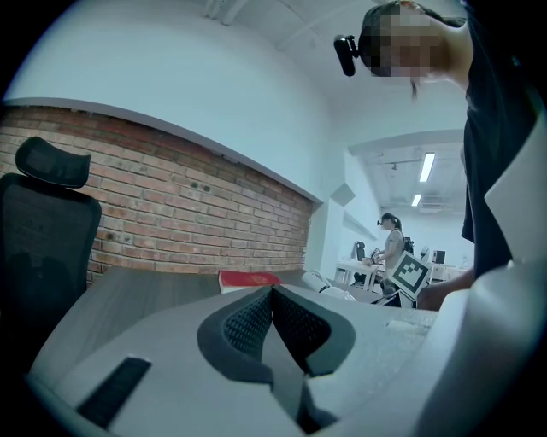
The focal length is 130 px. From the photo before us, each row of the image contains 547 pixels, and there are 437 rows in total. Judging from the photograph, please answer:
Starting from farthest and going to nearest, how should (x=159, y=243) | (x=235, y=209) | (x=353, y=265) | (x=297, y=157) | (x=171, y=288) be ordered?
(x=353, y=265) → (x=297, y=157) → (x=235, y=209) → (x=159, y=243) → (x=171, y=288)

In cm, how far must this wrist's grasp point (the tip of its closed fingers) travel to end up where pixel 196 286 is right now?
51.1

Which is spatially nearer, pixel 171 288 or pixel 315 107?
pixel 171 288

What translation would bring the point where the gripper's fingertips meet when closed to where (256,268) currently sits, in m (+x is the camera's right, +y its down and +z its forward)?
(-0.125, 0.321, 0.837)

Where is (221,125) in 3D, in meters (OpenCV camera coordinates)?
(-0.284, -0.535, 0.607)

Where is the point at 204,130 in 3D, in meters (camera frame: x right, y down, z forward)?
(-0.353, -0.469, 0.552)

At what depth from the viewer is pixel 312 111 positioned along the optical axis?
1.193 meters

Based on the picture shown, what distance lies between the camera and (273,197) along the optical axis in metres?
1.046

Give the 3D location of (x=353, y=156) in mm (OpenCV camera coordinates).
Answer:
(1049, -816, 1415)

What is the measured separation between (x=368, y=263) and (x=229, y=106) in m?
2.455

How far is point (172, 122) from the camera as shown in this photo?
17.46 inches

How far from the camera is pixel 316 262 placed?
48.64 inches

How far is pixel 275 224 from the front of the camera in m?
1.063

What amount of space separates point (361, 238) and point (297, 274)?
3045 millimetres

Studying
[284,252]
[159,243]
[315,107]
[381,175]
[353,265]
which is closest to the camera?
[159,243]

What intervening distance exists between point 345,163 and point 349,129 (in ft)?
1.890

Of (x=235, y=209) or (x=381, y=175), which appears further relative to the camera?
(x=381, y=175)

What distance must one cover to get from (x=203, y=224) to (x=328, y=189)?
3.908 ft

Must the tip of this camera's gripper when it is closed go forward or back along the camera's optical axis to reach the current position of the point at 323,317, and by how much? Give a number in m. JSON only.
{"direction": "back", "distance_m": 0.053}

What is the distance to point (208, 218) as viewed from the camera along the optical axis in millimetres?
723

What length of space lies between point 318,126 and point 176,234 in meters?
1.692

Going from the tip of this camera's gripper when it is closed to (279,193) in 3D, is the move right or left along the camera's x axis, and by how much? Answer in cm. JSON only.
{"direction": "right", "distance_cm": 5.0}

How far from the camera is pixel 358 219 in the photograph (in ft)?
7.068

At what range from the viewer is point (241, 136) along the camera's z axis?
27.17 inches

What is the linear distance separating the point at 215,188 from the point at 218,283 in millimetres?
542

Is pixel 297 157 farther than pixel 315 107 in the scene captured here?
No

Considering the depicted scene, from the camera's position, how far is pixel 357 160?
7.467 feet
